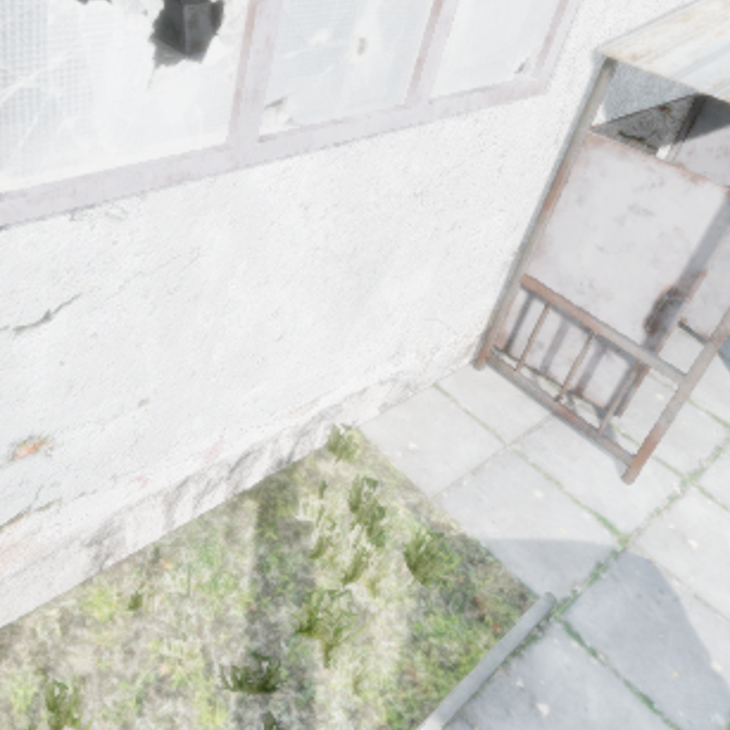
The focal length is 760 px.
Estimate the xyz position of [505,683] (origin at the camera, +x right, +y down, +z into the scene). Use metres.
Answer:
(0.74, 1.79, 5.13)

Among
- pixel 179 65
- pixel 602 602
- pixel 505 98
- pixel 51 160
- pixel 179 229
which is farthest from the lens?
pixel 179 65

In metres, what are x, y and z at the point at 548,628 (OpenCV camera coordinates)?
(1.07, 1.58, 5.49)

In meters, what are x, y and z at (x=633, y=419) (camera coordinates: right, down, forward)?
(2.22, 0.37, 7.30)

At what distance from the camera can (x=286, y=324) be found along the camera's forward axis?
4592 mm

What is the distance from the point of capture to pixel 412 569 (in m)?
5.45

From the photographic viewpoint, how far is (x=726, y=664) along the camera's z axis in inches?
225

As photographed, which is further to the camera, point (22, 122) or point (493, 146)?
point (22, 122)

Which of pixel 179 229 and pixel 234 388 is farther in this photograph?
pixel 234 388

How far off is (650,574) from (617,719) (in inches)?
46.5

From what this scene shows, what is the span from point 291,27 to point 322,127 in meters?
10.6

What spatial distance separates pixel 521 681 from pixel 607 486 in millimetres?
1946

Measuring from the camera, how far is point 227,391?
4569mm

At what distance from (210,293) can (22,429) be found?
1.13 metres

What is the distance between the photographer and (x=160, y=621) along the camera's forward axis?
470cm

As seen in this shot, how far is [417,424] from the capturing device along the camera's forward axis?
21.4 ft

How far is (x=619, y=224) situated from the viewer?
20.6 ft

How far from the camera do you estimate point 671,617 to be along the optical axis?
5856 millimetres

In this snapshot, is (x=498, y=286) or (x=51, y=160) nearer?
(x=498, y=286)

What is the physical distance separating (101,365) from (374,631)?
2.52 metres

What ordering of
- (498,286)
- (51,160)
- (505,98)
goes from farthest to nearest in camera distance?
(51,160)
(498,286)
(505,98)

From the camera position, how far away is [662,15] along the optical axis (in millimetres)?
5764

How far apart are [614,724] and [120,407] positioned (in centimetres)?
339
